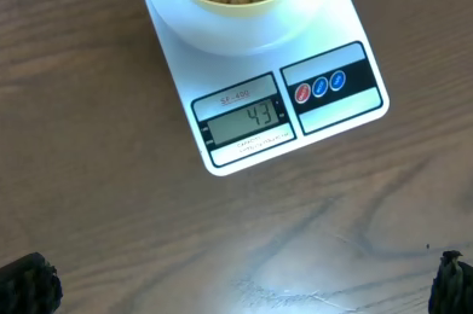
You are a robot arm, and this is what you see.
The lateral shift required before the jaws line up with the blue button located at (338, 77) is 7cm to the right.
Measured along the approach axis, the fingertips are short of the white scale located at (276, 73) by 23cm.
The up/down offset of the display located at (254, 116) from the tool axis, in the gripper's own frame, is 4cm down.
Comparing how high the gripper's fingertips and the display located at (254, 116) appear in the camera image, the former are lower.
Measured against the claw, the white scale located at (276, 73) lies right.
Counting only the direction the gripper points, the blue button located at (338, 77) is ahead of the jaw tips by 23cm.
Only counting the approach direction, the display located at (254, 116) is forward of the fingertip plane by 21cm.
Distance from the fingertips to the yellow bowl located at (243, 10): 20cm.
